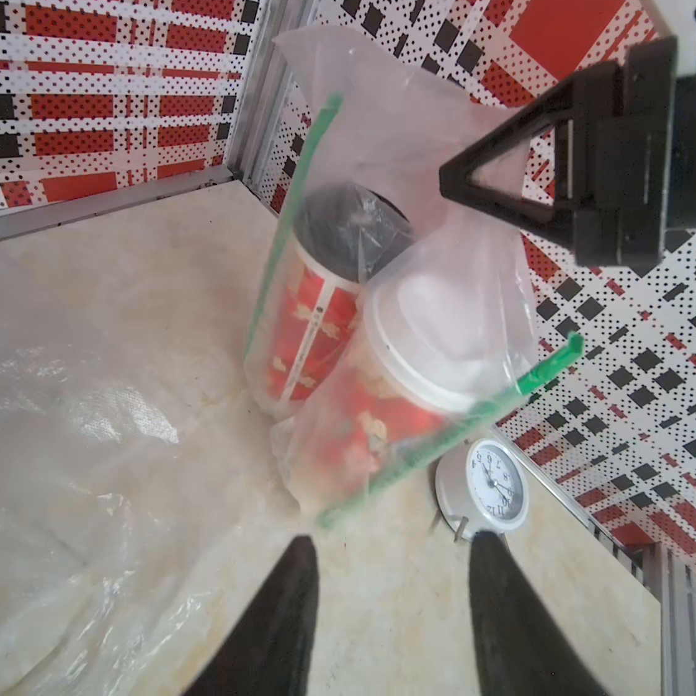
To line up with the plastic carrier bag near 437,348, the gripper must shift right.
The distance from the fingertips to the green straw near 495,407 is 13.2 centimeters.
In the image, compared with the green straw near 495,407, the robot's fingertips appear lower.
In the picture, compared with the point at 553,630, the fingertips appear higher.
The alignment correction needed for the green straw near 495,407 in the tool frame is 5.3 centimeters to the right and 4.7 centimeters down.
